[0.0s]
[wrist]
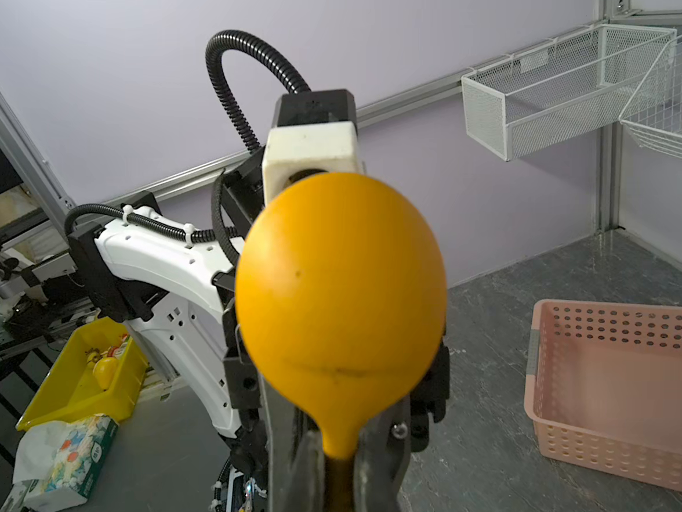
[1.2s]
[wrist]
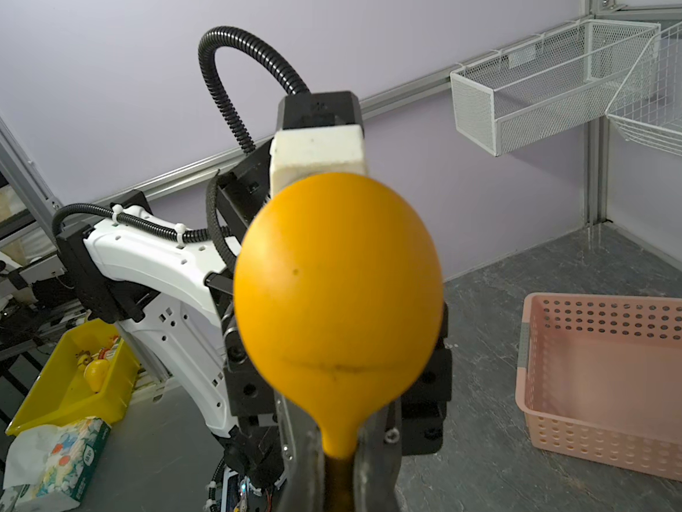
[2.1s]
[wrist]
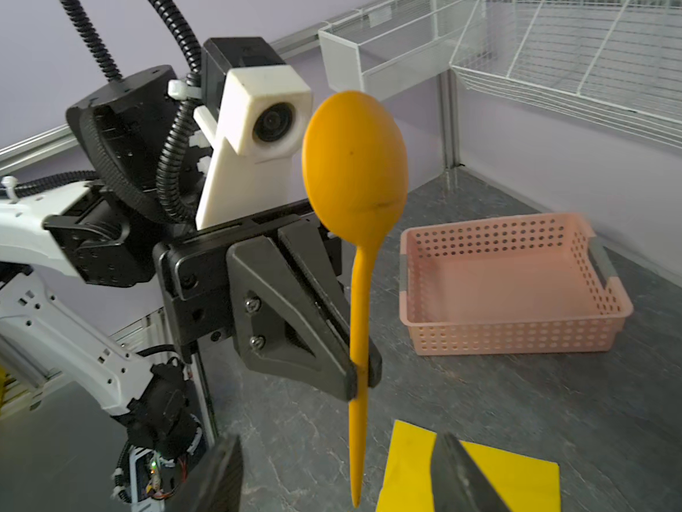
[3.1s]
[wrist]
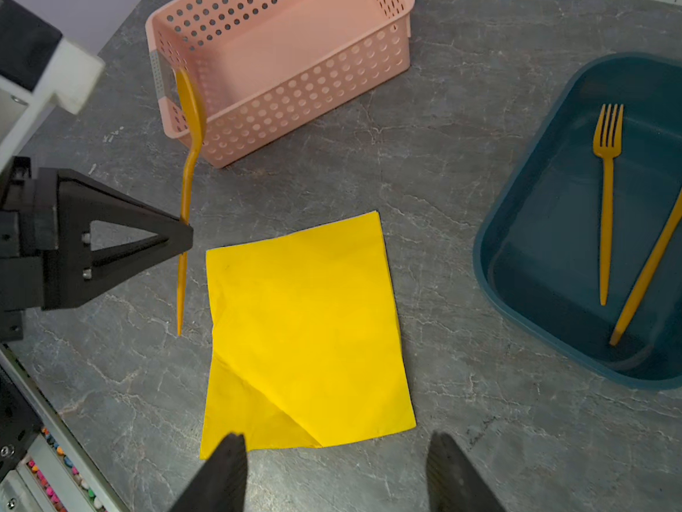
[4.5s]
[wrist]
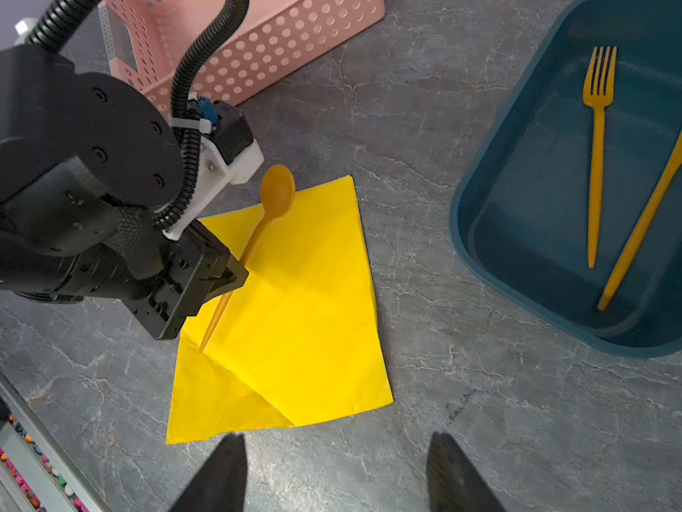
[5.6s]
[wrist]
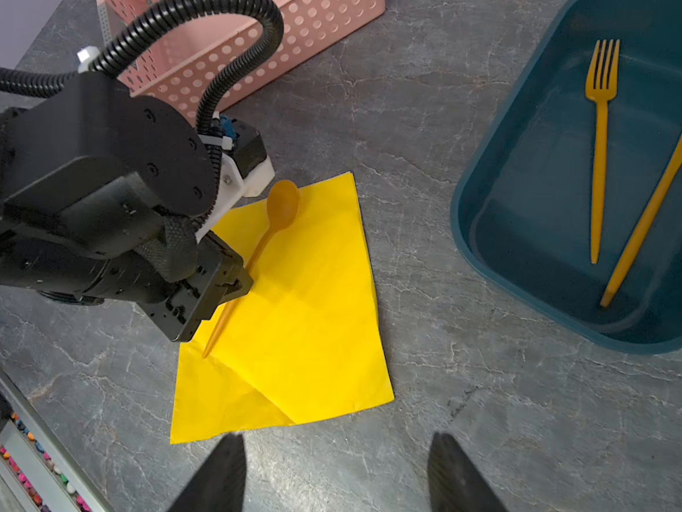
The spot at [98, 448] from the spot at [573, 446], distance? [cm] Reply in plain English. It comes to 41.9cm.
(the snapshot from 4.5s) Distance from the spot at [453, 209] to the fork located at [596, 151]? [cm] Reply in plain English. Approximately 14.2cm.
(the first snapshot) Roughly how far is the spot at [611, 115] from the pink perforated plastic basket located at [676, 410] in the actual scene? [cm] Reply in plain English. I'd say 40.1cm.
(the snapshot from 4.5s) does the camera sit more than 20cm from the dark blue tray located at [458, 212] Yes.
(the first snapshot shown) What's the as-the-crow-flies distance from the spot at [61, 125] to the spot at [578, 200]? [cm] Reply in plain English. 101.3cm or so.
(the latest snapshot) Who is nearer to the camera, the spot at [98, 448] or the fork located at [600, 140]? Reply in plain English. The fork located at [600, 140], it seems.
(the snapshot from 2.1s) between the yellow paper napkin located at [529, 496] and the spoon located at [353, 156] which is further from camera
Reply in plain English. I'd go with the yellow paper napkin.
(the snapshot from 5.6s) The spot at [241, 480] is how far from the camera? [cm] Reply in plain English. It's roughly 9.6cm from the lens.
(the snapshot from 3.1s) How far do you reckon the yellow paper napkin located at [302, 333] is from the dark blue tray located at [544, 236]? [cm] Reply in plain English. I'd say 24.7cm.
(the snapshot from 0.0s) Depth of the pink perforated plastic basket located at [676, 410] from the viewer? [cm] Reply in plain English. The camera is 52.9cm from the pink perforated plastic basket located at [676, 410].
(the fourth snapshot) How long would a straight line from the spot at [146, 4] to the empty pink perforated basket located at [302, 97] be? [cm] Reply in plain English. The distance is about 43.8cm.
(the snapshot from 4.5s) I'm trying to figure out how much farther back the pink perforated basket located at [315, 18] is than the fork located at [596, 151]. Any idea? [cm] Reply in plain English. The pink perforated basket located at [315, 18] is 5.6cm farther back.
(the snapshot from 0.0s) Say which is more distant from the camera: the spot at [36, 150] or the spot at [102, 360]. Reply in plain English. the spot at [102, 360]
